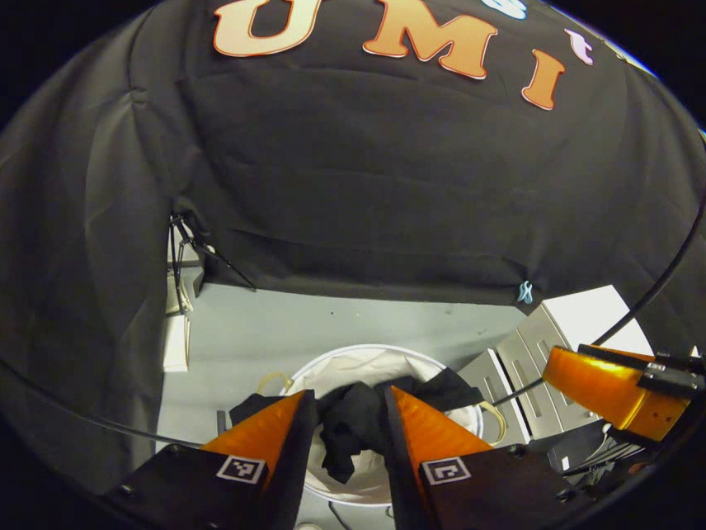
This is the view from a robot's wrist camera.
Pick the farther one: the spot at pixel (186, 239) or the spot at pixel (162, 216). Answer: spot at pixel (186, 239)
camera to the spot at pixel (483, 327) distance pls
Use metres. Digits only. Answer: 1.213
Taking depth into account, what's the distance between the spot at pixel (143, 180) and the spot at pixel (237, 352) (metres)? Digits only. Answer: 0.708
